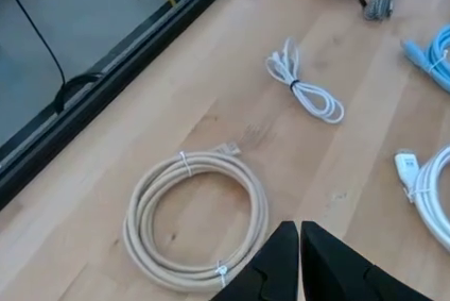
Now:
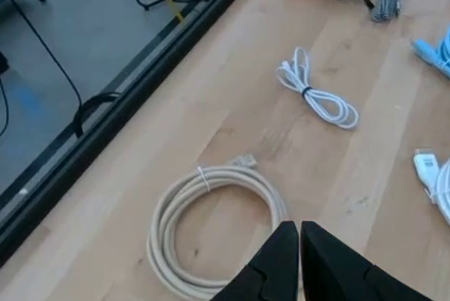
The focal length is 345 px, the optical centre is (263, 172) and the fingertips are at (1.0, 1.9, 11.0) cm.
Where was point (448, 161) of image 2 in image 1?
[428, 162]
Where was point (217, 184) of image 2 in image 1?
[198, 170]
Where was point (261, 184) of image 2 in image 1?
[243, 173]
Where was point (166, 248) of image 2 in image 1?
[143, 233]
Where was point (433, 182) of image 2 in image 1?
[412, 182]
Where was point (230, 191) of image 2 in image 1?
[211, 178]
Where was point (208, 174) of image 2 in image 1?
[190, 160]
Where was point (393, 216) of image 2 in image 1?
[371, 212]
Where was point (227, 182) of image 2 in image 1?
[209, 169]
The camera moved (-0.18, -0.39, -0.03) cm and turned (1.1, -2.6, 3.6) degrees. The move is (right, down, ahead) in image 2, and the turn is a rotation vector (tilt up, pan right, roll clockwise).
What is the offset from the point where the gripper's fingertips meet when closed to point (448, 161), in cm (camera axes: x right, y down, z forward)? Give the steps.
In image 1: (428, 162)
Lens distortion: small
Corrected for the turn = (428, 162) rotated by (-1.1, 2.6, -3.6) degrees = (447, 157)
Parallax in y = 157 − 161 = -4 px, too small to triangulate
Depth by eye ≈ 31.0 cm
Right of the camera ≈ 16.8 cm
Down from the camera ≈ -1.1 cm
From the fingertips = (right, down, depth) − fingertips = (16.8, -1.1, 31.0) − (1.0, 1.9, 11.0) = (15.8, -3.0, 20.0) cm
Between the fingers? no
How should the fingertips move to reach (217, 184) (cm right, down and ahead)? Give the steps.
In image 1: (198, 170)
Lens distortion: small
Corrected for the turn = (198, 170) rotated by (-1.1, 2.6, -3.6) degrees = (214, 180)
Parallax in y = 180 − 184 = -4 px, too small to triangulate
Depth by eye ≈ 33.8 cm
Right of the camera = (x − centre x) × depth / focal length = (217 − 263) × 33.8 / 345 = -4.5 cm
Down from the camera = (y − centre y) × depth / focal length = (184 − 172) × 33.8 / 345 = 1.2 cm
From the fingertips = (right, down, depth) − fingertips = (-4.5, 1.2, 33.8) − (1.0, 1.9, 11.0) = (-5.5, -0.7, 22.8) cm
Between the fingers? no
